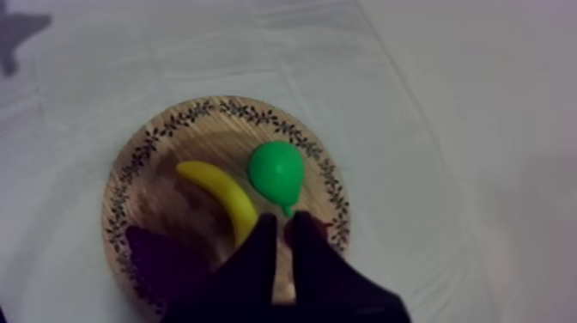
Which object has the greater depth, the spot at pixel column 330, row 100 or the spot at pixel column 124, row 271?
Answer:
spot at pixel column 330, row 100
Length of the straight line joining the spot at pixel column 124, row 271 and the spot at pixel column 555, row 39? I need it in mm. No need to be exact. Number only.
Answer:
612
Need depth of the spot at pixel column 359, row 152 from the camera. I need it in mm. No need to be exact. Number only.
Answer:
474
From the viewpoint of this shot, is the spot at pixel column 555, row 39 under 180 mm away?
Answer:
No
